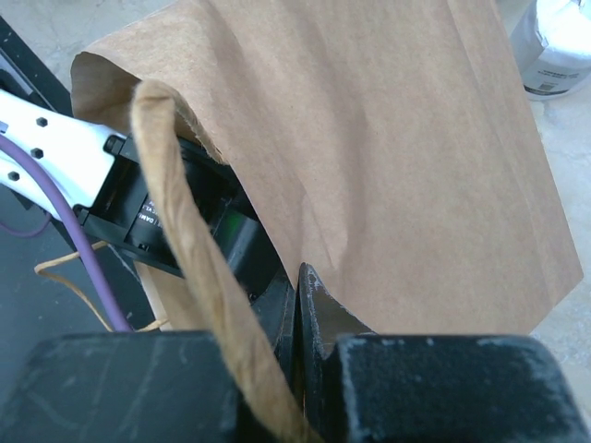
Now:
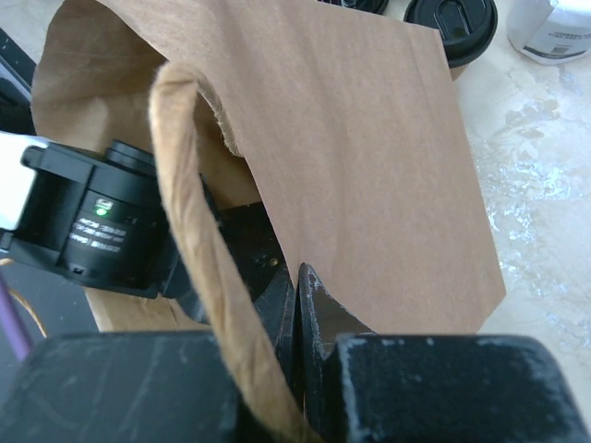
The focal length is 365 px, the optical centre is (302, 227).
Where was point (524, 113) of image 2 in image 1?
hidden
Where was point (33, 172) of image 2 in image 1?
moved
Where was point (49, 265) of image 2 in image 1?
moved
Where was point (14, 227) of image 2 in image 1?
moved
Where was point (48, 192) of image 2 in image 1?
moved
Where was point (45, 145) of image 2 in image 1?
moved
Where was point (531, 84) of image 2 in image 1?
hidden
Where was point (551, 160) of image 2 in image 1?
hidden
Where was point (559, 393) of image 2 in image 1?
on the gripper
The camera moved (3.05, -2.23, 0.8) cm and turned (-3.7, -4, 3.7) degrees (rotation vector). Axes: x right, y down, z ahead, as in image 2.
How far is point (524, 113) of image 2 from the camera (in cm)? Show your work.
Match in image 1: hidden, so can't triangulate
Depth ≈ 42.5 cm
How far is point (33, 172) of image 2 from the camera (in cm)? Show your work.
Match in image 1: it moved, so can't triangulate
Depth ≈ 18.6 cm
